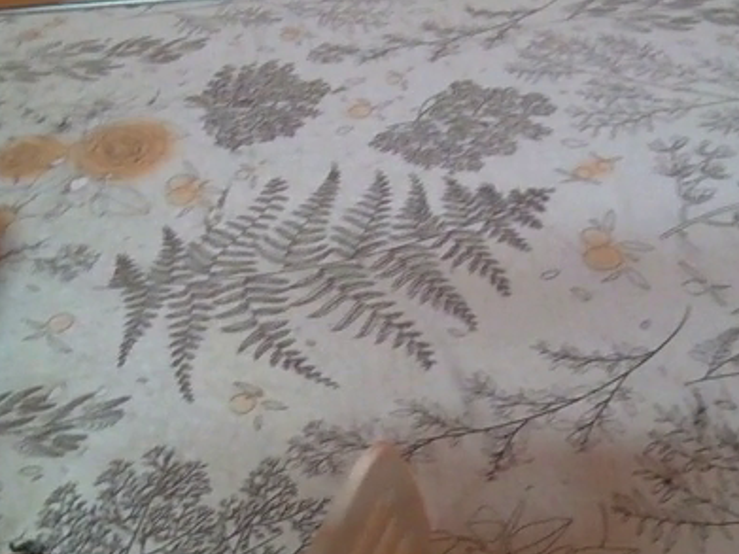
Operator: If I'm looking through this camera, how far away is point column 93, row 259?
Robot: 10.2 inches
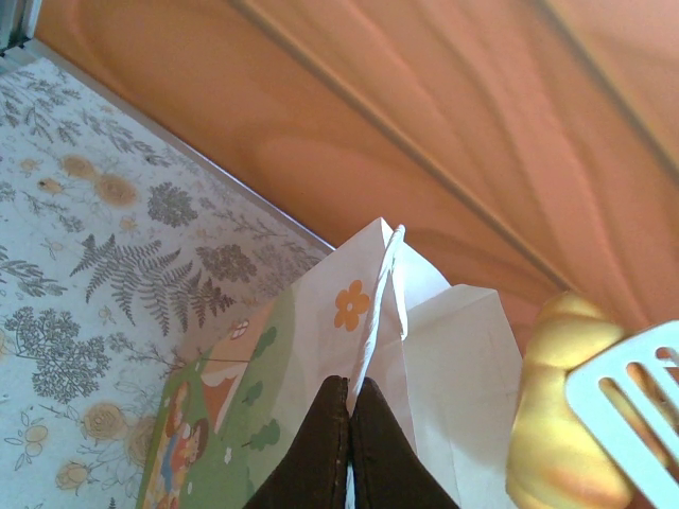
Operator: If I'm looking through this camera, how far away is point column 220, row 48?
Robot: 18.6 inches
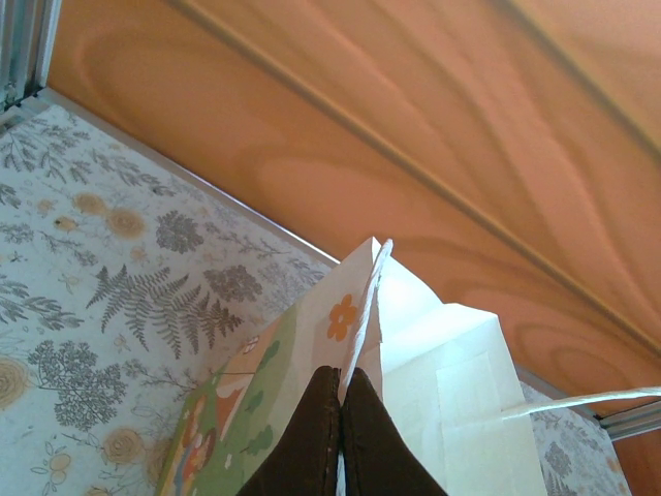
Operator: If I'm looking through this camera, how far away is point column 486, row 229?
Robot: 23.2 inches
